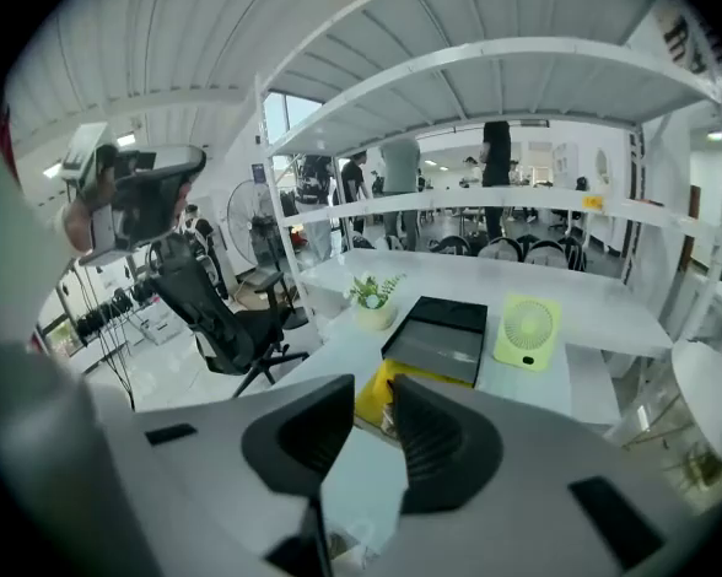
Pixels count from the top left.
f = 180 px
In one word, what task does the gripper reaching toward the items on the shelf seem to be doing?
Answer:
Grasping
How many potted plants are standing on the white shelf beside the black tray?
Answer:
One
What distance is the spot located at <372, 392> from the camera at? (in centimeters)
Answer:
Roughly 37.3 cm.
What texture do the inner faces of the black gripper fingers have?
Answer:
Ridged
Distance of the black container located at <440, 340> from camera < 57 cm? Yes or no?
Answer:
Yes.
